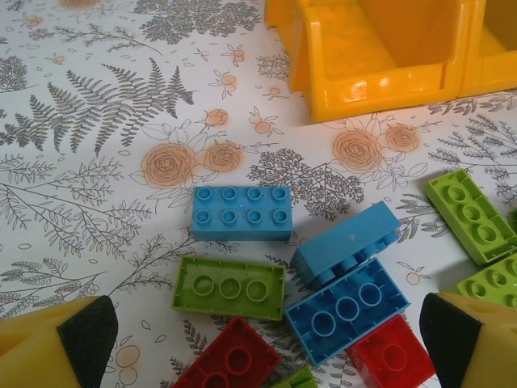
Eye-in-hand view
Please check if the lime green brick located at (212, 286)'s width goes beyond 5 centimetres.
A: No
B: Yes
A
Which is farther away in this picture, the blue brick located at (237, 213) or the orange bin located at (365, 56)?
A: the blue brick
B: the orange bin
B
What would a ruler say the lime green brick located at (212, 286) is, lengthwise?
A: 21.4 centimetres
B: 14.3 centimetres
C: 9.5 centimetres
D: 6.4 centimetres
D
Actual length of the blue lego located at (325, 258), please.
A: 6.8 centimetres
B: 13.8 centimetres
A
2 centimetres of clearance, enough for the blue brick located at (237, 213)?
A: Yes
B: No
B
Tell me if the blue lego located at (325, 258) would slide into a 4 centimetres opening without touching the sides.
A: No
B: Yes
B
